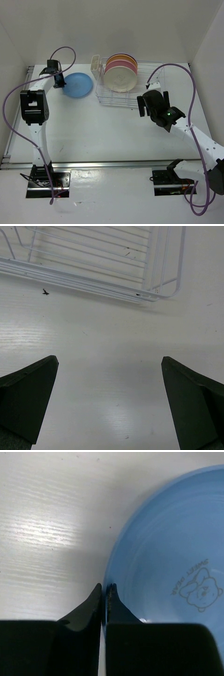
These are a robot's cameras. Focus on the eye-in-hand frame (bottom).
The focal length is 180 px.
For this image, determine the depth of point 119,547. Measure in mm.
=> 146
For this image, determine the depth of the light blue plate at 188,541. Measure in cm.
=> 14.7
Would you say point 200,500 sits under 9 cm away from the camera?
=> nope
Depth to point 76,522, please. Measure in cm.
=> 14.6
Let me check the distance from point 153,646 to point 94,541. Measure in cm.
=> 12.5
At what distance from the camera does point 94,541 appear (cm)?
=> 15.0
